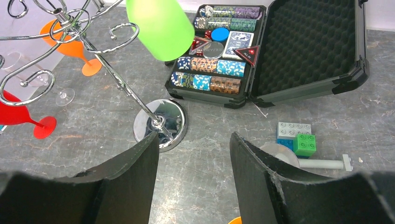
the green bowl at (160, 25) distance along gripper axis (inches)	7
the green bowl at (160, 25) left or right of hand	left
